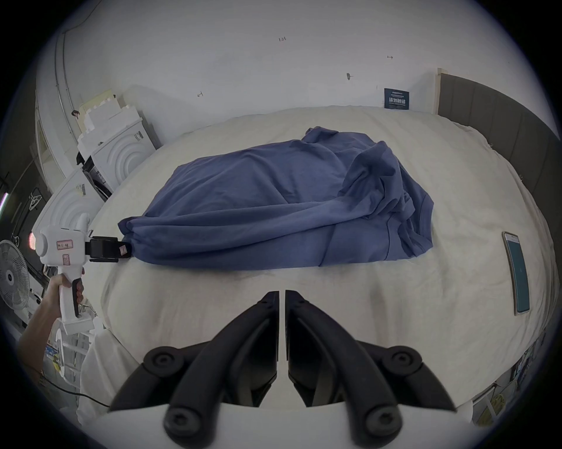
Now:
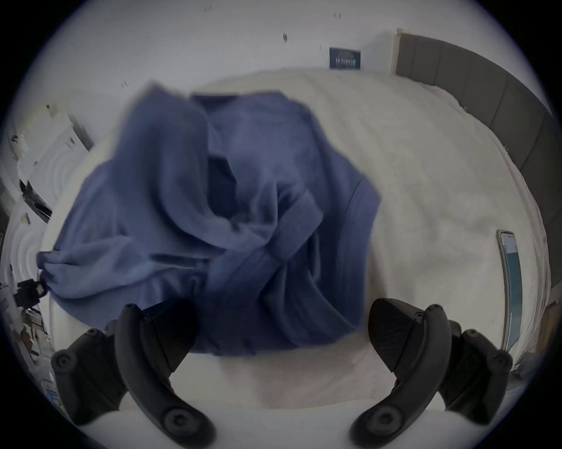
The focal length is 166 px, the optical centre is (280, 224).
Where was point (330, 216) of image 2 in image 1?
[414, 209]
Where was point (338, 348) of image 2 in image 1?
[424, 263]
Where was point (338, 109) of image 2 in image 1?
[405, 154]
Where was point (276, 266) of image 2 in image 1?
[399, 223]
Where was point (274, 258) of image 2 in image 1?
[398, 220]
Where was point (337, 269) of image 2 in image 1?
[420, 229]
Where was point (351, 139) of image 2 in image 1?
[416, 175]
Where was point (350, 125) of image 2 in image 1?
[414, 166]
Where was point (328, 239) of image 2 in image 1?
[414, 218]
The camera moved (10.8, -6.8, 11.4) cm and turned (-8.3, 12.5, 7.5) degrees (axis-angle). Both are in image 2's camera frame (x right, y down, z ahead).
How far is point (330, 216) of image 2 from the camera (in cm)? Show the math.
Match in image 1: (414, 209)
Lens distortion: too large to triangulate
Estimated depth ~ 10.4 cm
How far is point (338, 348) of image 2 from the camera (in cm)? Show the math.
Match in image 1: (424, 263)
Lens distortion: too large to triangulate
Estimated depth ~ 7.3 cm
